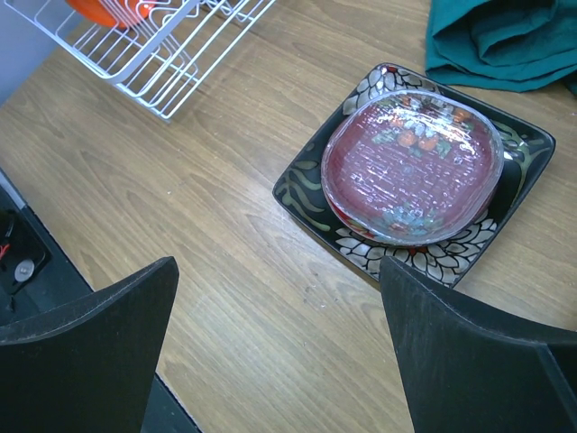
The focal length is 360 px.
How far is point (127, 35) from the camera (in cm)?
56.2
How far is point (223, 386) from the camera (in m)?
0.334
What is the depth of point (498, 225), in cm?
28.8
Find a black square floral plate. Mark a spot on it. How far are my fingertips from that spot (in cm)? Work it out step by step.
Where the fingertips would meet: pixel (276, 265), depth ≈ 14.9 cm
Black square floral plate: pixel (445, 261), depth ≈ 29.7 cm
Ahead = object depth - fingertip depth = 29.7 - 14.9 = 14.8 cm
Right of the fingertips ≈ 13.7 cm
Down from the fingertips ≈ 1.6 cm
Straight-line distance = sqrt(ahead^2 + right^2 + down^2) = sqrt(14.8^2 + 13.7^2 + 1.6^2) = 20.2 cm
